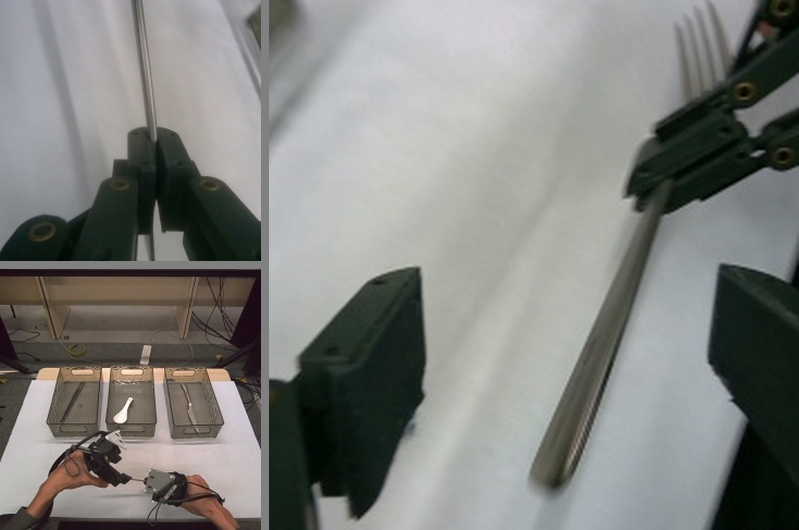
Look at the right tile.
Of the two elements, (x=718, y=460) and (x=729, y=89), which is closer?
(x=729, y=89)

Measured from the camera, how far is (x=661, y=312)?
0.662 feet

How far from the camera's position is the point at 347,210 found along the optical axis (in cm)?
19.2

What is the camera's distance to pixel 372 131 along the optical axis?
202 millimetres

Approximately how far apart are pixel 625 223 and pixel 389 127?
110 millimetres

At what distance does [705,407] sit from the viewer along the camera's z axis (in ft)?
0.639

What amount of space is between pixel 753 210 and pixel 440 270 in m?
0.145

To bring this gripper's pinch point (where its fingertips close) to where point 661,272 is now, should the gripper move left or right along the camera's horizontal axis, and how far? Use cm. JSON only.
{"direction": "right", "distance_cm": 4.5}

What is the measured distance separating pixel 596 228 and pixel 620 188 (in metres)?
0.023

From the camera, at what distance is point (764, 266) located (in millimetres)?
215

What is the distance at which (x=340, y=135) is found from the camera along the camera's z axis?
0.653 feet

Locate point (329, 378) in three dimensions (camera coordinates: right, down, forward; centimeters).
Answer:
(-2.8, 1.5, 6.4)

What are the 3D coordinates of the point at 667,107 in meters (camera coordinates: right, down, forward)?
(0.064, -0.075, 0.229)

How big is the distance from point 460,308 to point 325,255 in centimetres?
5.6

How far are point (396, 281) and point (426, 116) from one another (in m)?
0.136

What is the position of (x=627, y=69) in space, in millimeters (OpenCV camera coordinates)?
(45, -94, 231)

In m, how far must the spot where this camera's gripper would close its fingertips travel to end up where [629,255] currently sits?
0.063

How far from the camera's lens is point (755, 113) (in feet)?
0.769

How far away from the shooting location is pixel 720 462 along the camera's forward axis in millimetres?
190

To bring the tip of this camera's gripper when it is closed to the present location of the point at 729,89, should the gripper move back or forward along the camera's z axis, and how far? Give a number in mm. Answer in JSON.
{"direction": "forward", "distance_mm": 24}

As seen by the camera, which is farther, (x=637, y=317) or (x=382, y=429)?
(x=637, y=317)

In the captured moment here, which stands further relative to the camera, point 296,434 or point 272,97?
point 272,97

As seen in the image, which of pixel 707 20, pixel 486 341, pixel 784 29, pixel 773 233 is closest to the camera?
pixel 784 29

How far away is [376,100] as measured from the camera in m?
0.206

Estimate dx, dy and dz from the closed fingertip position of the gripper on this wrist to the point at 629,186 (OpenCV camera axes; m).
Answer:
(0.023, -0.034, 0.049)

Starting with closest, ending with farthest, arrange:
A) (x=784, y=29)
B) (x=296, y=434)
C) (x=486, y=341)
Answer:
(x=296, y=434) → (x=784, y=29) → (x=486, y=341)

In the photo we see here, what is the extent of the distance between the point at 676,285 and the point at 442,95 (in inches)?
5.19
